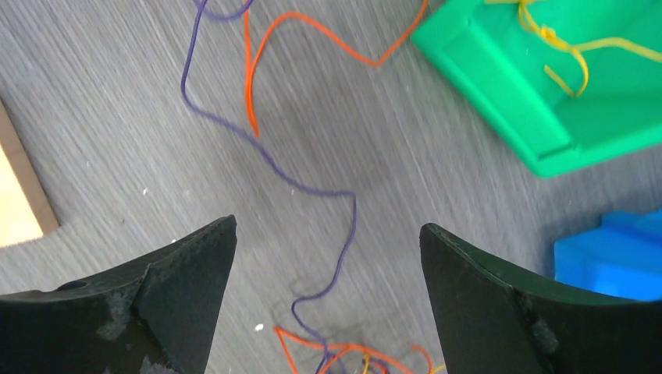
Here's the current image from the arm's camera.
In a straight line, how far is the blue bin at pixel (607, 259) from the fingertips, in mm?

179 mm

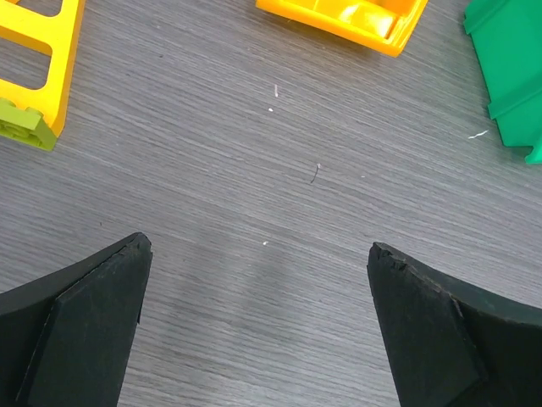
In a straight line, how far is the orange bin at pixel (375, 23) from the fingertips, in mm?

218 mm

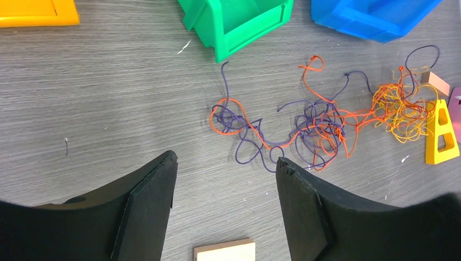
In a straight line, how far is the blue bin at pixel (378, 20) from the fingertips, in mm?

339 mm

